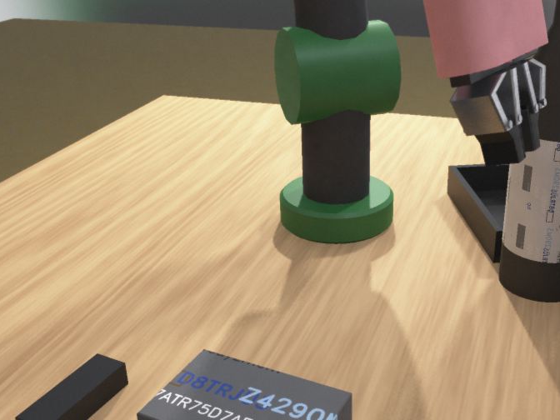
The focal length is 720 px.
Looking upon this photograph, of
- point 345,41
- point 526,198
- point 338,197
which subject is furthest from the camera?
point 338,197

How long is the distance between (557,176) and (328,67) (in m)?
0.233

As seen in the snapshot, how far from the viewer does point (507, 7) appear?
1.276ft

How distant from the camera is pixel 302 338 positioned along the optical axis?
0.594m

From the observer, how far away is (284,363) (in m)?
0.565

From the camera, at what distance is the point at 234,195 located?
87.0cm

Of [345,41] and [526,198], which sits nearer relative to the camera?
[526,198]

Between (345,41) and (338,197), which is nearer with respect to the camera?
(345,41)

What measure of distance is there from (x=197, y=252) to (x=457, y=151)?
0.425 meters

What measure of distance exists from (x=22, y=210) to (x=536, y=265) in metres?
0.577

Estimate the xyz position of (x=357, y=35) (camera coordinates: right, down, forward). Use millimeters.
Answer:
(76, -169, 692)

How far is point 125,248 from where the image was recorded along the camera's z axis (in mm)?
755

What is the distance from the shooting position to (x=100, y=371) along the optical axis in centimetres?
53.4

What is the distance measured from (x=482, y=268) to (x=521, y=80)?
0.992 feet

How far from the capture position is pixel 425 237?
2.461ft

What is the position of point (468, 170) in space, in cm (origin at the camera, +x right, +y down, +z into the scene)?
(22.2, -4.7, 83.3)

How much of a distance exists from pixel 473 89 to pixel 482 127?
23 millimetres

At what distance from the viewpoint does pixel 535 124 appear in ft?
1.415

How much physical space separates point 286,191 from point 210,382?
372 mm

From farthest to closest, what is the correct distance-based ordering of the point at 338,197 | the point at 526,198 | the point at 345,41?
the point at 338,197 > the point at 345,41 > the point at 526,198

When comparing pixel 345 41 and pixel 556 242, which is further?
pixel 345 41

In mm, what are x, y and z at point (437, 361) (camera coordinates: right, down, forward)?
(124, 119, 558)

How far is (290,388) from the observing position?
43.2 cm
